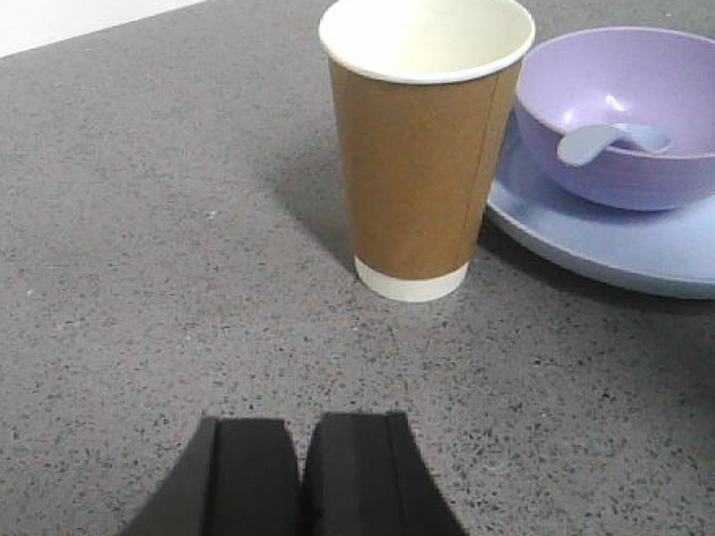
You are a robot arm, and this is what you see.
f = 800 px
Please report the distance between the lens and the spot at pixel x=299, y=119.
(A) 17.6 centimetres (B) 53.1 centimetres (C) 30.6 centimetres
B
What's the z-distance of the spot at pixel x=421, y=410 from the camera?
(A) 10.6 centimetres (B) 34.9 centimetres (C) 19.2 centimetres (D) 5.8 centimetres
B
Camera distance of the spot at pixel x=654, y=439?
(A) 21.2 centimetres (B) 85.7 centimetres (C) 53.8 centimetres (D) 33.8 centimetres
D
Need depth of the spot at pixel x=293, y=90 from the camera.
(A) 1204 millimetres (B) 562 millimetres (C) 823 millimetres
B
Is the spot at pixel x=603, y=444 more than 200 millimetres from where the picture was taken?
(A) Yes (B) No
A
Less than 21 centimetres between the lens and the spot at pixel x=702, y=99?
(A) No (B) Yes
A
